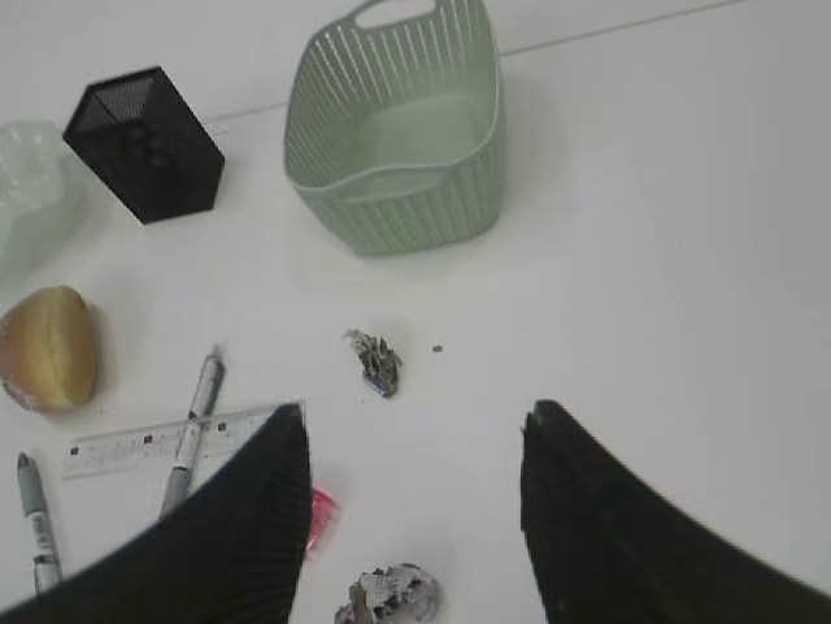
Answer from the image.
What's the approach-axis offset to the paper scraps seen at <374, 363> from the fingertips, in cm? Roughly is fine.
roughly 26 cm

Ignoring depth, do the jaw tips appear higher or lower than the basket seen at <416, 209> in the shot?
lower

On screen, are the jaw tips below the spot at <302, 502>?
no

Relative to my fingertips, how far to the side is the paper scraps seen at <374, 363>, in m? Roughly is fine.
0.02 m to the left

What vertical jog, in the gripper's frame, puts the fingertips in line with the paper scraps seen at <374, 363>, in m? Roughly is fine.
0.14 m down

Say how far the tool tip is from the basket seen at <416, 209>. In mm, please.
roughly 312 mm

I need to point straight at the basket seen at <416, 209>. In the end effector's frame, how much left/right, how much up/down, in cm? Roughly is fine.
1 cm to the right; 5 cm down

